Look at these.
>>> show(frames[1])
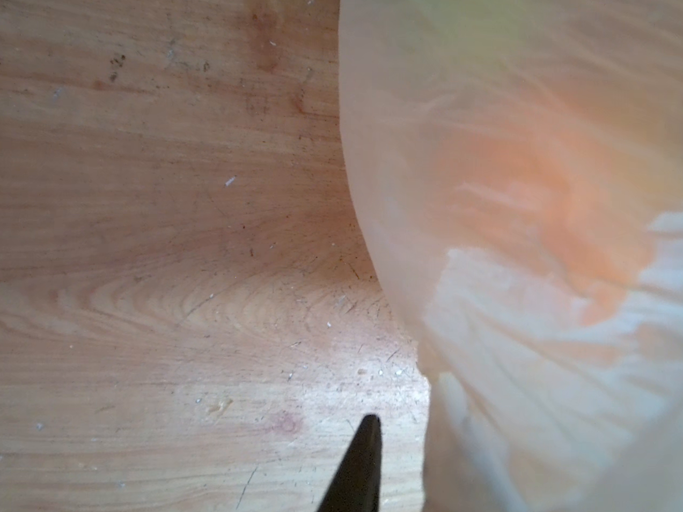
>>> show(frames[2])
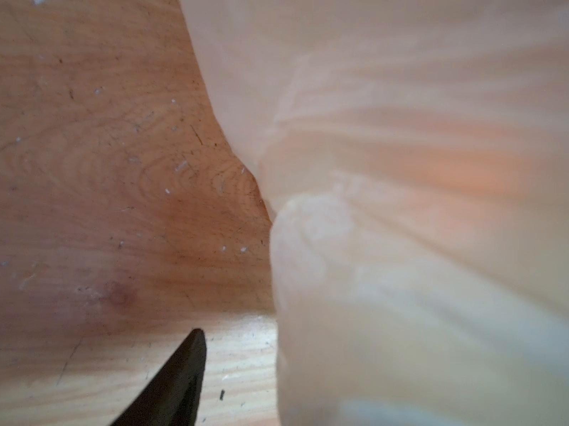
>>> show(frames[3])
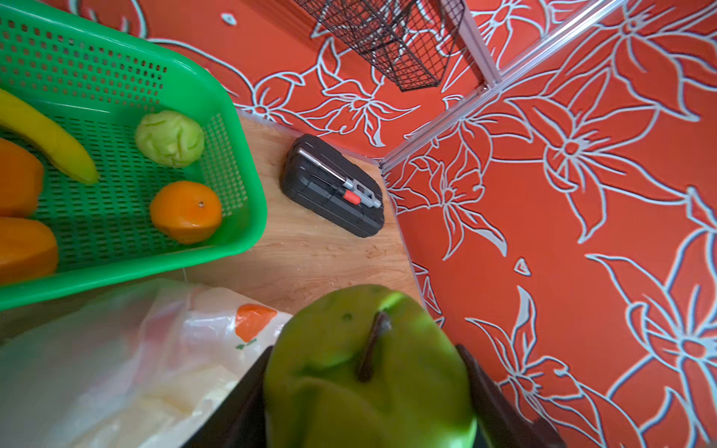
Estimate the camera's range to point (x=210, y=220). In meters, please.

0.318

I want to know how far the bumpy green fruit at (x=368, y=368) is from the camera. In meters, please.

0.070

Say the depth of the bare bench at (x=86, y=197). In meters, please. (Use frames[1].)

0.171

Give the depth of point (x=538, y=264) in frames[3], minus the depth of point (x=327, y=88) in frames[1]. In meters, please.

0.433

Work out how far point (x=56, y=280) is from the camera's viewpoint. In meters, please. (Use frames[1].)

0.174

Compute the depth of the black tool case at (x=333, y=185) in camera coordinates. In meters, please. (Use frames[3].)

0.497

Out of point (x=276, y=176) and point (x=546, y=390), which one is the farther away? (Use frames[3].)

point (x=546, y=390)

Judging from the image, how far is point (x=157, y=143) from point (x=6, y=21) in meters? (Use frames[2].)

0.060

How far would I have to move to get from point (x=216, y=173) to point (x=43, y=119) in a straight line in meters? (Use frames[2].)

0.067

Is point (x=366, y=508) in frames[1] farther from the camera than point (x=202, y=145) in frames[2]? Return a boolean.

False

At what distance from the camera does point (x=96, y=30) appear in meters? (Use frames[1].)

0.164

